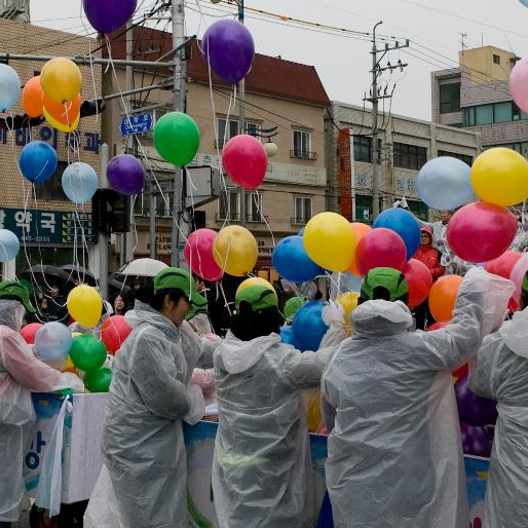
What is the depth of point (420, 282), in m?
5.43
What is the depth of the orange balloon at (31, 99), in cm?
888.3
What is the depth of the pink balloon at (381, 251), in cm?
525.8
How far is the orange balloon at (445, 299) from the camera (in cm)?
534.0
